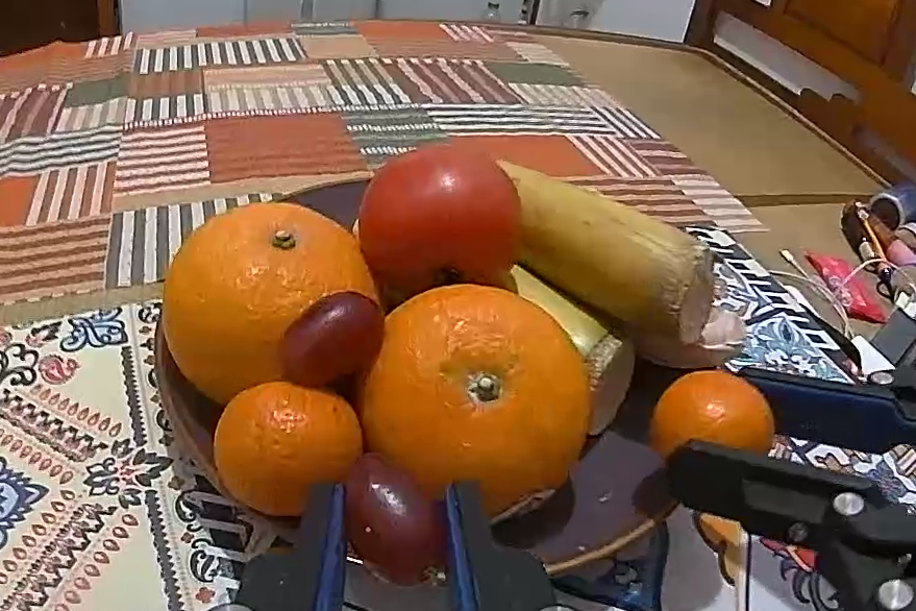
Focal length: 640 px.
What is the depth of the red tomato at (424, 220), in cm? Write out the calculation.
Physical span: about 5.0 cm
Edges: (355, 231), (520, 205)
Apparent span = sqrt((520 - 355)^2 + (231 - 205)^2) = 167 px
Distance = focal length * physical span / apparent span = 640 * 5.0 / 167 = 19.2 cm
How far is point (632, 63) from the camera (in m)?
1.239
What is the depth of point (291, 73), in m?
0.929
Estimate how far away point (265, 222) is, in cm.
18.0
